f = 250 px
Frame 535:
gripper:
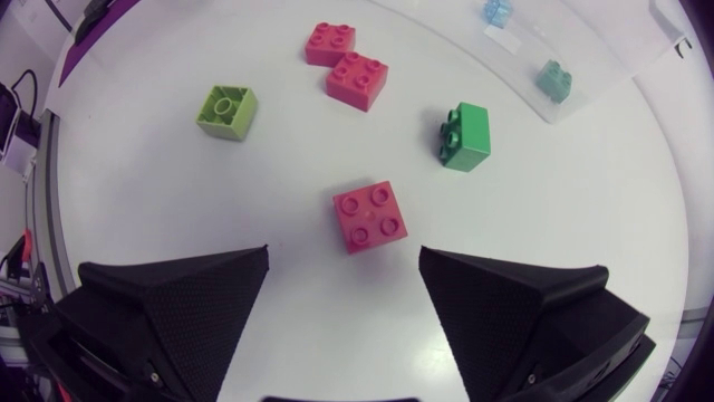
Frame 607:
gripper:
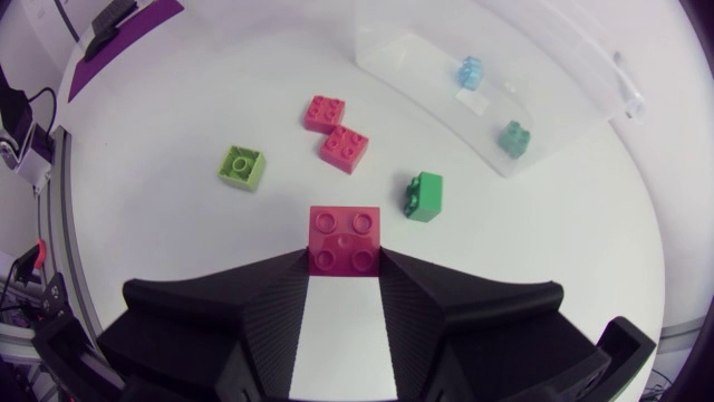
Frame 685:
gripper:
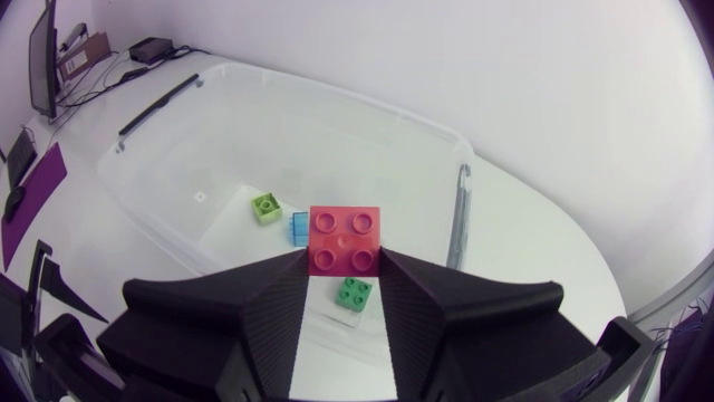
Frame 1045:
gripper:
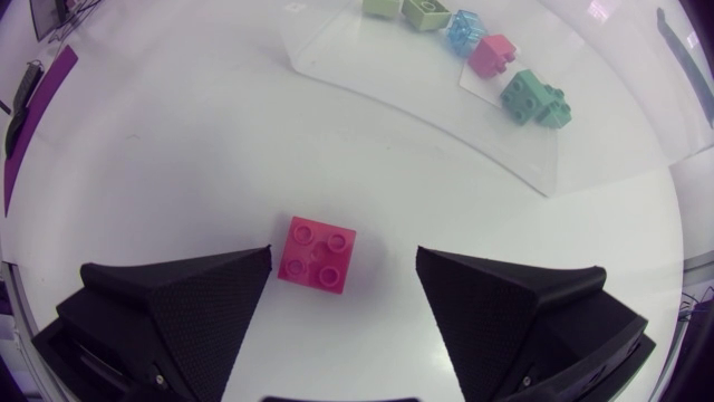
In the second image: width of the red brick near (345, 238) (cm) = 3.0
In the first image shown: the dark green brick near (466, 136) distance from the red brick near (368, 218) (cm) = 7.1
